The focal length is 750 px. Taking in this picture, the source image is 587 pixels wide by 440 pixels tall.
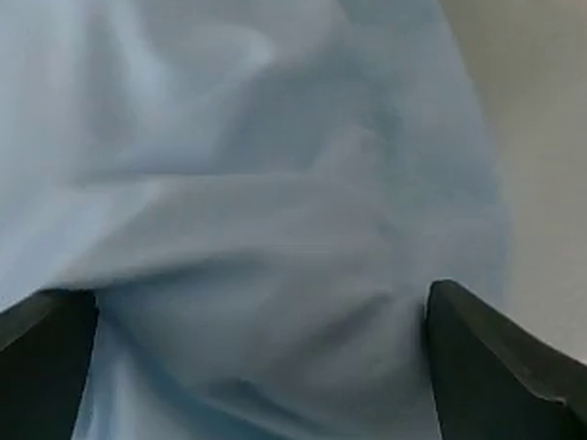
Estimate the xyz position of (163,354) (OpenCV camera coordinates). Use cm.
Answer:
(-2.4, 2.5, 14.1)

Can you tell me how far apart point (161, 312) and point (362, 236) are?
0.141ft

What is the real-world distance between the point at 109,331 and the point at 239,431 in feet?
0.103

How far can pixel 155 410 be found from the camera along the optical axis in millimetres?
141

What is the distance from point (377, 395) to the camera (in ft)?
0.488

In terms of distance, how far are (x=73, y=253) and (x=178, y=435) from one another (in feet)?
0.129

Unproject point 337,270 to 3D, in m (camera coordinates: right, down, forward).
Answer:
(0.008, 0.010, 0.145)

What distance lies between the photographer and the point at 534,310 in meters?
0.325

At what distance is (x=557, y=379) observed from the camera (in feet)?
0.307

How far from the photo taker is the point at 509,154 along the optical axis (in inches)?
12.70

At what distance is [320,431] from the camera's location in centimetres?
14.6

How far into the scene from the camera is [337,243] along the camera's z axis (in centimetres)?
14.8

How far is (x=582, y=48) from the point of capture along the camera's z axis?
30.3cm

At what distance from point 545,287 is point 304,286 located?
21.0 cm

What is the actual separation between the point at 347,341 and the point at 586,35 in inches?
8.43

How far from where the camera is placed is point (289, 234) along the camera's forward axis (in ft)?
0.470

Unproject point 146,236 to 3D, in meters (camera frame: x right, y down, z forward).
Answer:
(-0.027, 0.003, 0.136)

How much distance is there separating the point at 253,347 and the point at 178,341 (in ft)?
0.045
